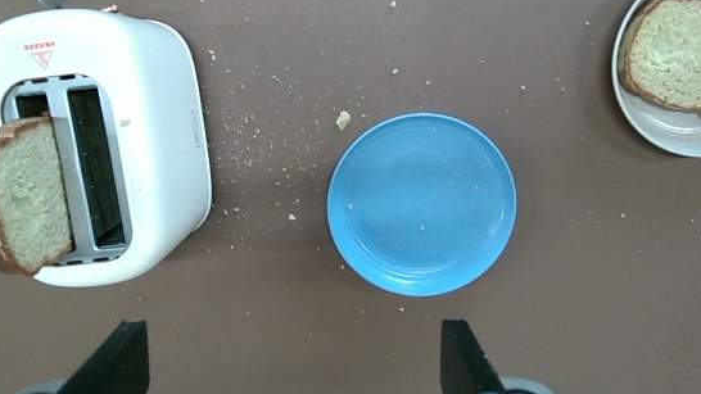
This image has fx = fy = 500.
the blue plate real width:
20cm.
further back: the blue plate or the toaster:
The blue plate.
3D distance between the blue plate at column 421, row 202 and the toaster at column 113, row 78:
33cm.
